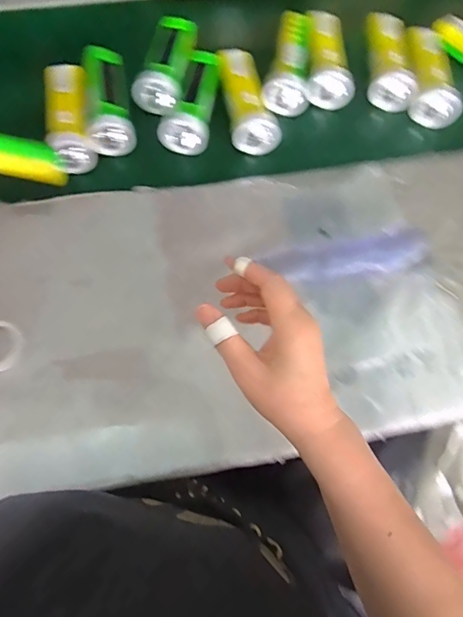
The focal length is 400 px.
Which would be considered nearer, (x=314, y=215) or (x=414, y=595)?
(x=414, y=595)

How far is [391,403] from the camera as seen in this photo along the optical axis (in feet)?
1.441

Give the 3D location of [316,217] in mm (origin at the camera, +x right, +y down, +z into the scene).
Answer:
(102, -111, 498)

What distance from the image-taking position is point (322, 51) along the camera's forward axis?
0.547 meters

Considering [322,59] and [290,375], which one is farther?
[322,59]

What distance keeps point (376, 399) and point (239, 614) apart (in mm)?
270

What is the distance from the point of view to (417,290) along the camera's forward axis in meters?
0.479

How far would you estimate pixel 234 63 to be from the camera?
548 mm

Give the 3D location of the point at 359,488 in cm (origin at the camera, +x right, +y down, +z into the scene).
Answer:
(8.8, 12.5, 28.4)

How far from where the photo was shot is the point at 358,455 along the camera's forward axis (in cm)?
28.7

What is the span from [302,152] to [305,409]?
1.441 ft

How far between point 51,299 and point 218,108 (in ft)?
1.087

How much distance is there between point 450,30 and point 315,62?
0.201m

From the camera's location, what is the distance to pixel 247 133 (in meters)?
0.515

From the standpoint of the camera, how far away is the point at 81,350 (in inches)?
16.96

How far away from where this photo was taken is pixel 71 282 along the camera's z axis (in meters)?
0.460

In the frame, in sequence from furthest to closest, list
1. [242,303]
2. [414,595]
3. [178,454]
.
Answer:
[178,454] > [242,303] > [414,595]

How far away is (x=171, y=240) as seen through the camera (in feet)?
1.574

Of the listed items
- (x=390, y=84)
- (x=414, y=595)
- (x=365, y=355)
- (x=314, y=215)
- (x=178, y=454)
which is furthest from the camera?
(x=390, y=84)

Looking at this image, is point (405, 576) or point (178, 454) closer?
point (405, 576)

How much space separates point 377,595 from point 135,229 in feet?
1.370

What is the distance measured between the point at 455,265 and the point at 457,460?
0.754 feet

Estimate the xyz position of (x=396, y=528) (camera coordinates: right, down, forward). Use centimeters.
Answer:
(11.1, 14.9, 27.8)
